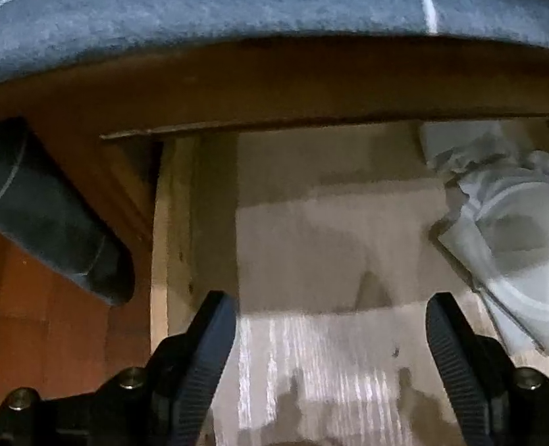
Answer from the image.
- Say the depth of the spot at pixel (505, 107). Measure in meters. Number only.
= 0.166
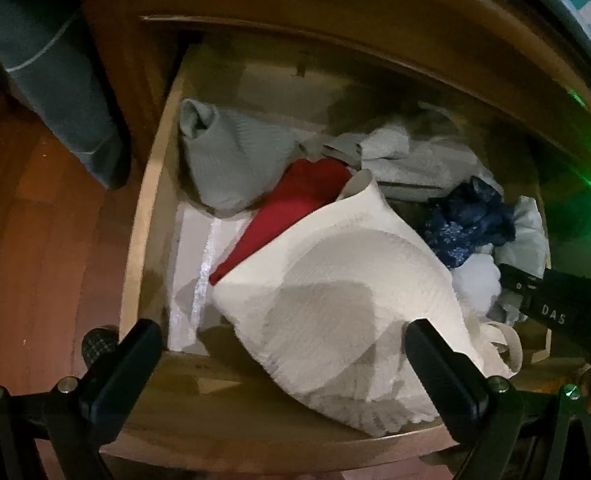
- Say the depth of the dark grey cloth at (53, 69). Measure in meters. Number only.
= 0.106
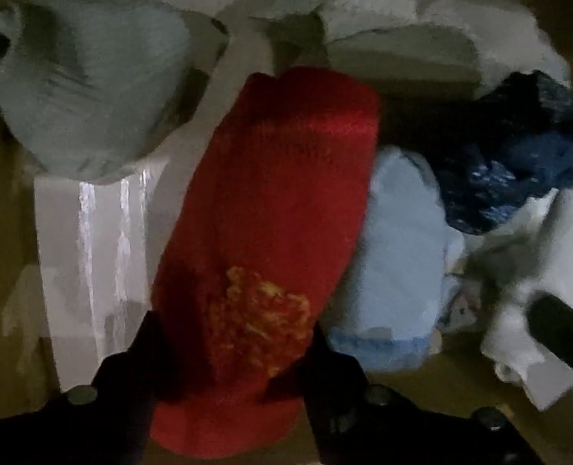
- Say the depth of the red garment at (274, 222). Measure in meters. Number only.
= 0.093
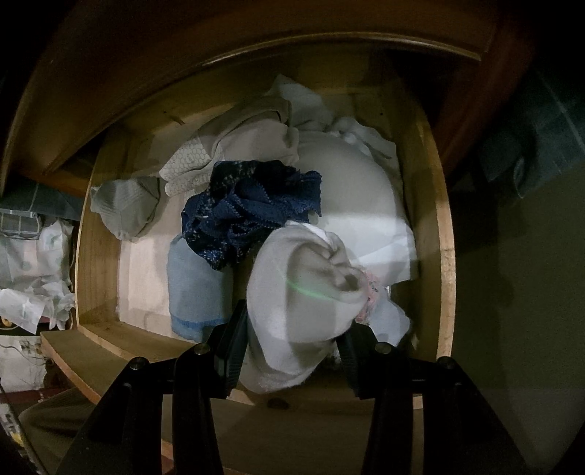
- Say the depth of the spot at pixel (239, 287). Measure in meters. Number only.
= 0.196
